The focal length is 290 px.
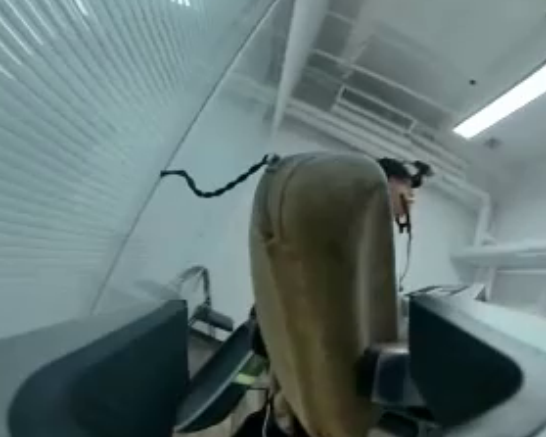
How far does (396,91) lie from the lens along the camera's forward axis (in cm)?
291.2

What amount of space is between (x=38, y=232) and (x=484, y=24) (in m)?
3.005

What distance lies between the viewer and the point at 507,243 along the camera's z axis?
2.594 m

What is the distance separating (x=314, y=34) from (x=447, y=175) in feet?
7.250

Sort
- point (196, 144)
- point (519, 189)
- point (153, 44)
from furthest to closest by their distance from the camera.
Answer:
point (519, 189), point (196, 144), point (153, 44)

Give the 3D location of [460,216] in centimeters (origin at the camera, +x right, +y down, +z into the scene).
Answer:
(240.6, 5.9, 342.4)

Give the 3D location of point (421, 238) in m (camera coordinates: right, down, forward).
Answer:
(1.805, 0.292, 3.411)

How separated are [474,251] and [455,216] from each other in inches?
23.74

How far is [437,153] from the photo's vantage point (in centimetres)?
307.9

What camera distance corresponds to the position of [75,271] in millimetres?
693

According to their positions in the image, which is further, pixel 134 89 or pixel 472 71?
pixel 472 71

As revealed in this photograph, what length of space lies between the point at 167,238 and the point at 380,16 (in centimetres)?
254.5

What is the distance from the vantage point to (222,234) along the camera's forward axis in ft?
10.428

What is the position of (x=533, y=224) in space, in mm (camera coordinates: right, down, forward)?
(2896, 210, 2667)

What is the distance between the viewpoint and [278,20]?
4.188 feet

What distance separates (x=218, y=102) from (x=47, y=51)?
813mm

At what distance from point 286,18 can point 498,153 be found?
10.288ft

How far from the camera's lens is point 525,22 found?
1.529 metres

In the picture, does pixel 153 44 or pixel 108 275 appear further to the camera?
pixel 108 275

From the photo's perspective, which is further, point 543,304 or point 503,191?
point 503,191

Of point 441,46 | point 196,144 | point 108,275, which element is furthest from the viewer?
point 441,46

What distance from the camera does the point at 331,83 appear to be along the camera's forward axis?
3.231 meters

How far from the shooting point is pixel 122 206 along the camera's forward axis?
0.794 meters
